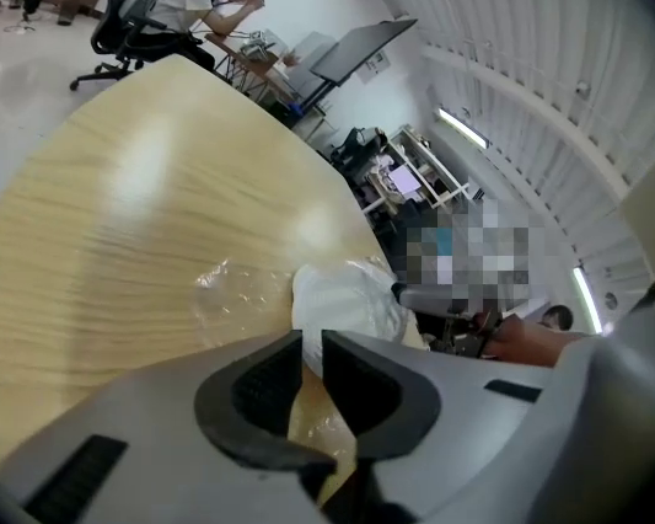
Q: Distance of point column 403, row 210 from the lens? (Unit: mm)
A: Approximately 2112 mm.
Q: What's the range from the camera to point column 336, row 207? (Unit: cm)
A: Approximately 38.3 cm.
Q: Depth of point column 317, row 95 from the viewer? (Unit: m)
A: Approximately 1.319 m.
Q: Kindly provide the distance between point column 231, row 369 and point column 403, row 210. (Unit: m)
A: Approximately 2.352 m.
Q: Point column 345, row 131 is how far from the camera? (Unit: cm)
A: Approximately 297.1 cm.
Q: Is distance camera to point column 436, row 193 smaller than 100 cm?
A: No.
